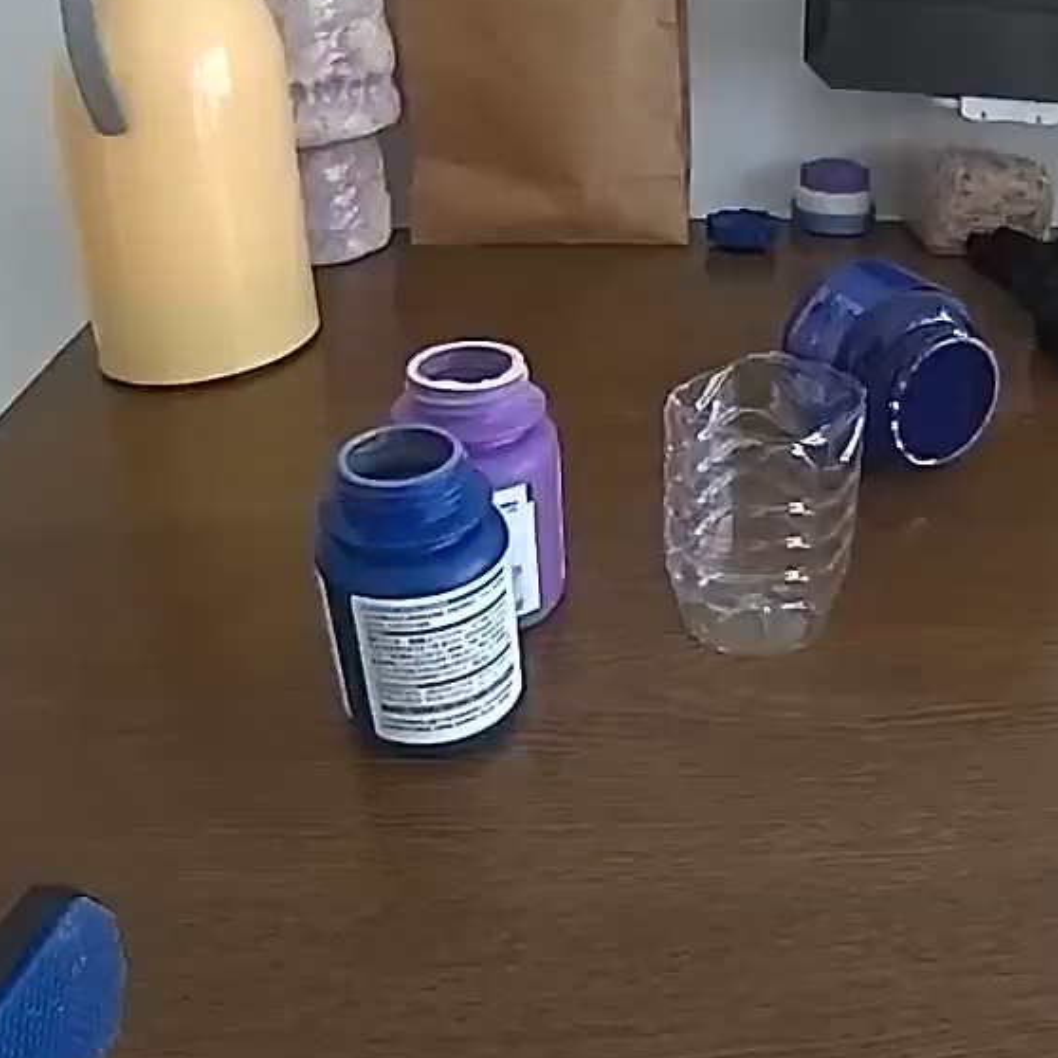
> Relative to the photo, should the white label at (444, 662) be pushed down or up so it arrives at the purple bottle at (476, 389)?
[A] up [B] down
[A]
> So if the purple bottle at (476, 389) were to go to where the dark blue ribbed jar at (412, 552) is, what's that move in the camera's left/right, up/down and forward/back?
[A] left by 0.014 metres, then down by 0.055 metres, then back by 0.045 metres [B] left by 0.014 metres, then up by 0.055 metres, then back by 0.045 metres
[A]
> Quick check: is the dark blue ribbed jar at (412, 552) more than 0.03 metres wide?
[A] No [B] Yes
[B]
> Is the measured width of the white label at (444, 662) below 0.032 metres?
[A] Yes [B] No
[B]
